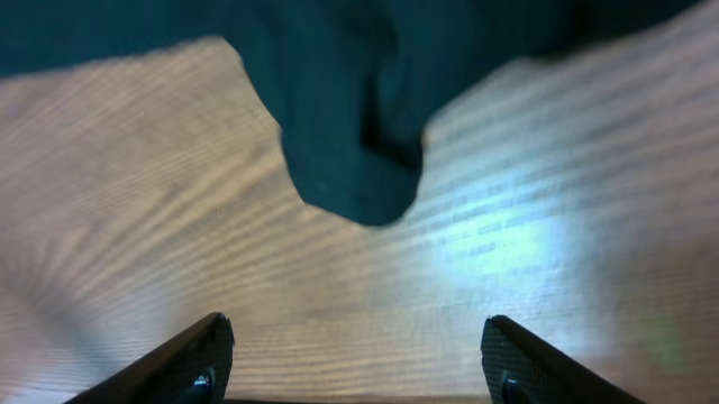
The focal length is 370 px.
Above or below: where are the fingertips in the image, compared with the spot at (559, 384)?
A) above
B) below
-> A
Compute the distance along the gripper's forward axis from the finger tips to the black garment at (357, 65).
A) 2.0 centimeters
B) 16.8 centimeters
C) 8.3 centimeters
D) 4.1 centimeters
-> C
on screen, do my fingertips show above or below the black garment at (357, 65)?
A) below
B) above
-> A
